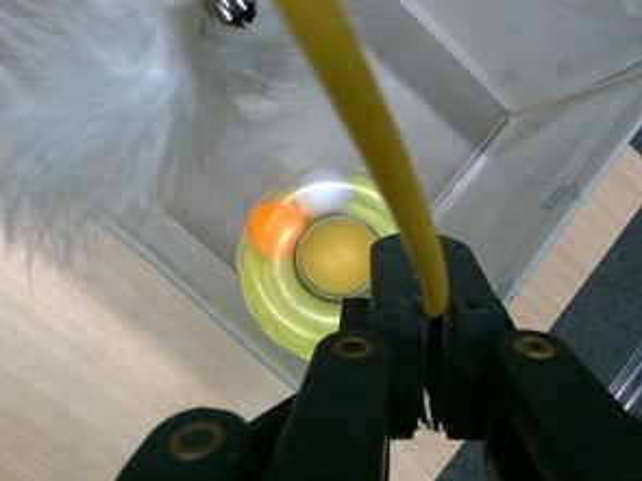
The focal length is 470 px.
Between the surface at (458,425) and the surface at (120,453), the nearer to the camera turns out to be the surface at (458,425).
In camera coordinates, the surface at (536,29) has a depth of 322 millimeters.
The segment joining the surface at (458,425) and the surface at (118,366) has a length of 364 millimeters.
